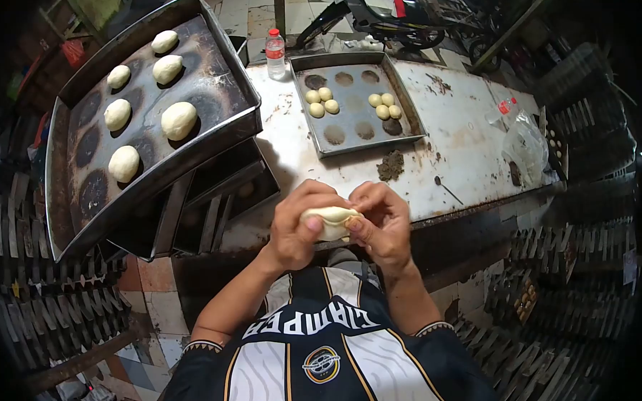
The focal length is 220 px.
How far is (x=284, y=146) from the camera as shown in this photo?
701 mm

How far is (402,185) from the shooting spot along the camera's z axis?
2.439ft

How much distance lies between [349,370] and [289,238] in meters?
0.18

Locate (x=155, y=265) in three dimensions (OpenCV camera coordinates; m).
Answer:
(-1.378, 0.535, 1.406)

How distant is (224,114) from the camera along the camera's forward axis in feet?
0.88

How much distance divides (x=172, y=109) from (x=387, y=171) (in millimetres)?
654

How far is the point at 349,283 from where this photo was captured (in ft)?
1.43

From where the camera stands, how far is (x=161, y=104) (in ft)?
0.85

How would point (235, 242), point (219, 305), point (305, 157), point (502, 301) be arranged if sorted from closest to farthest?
point (219, 305) < point (235, 242) < point (305, 157) < point (502, 301)

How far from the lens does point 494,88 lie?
974 millimetres

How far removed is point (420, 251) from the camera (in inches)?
68.16

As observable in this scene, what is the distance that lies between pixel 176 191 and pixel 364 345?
1.114ft

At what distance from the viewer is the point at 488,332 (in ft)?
3.52

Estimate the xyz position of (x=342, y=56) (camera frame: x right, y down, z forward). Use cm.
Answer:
(9.3, -59.0, 76.5)

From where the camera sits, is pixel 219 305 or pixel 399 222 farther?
pixel 219 305

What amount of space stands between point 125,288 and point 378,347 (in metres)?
2.38

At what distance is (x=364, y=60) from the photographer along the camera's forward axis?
797 mm

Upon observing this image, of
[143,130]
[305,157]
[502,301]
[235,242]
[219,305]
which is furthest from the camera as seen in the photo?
[502,301]

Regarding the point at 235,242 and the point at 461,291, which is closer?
the point at 235,242

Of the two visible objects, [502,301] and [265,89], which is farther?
[502,301]

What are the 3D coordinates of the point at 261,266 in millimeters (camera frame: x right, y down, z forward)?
(-87, 97, 305)

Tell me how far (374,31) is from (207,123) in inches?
94.31

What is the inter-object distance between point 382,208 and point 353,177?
1.469 feet
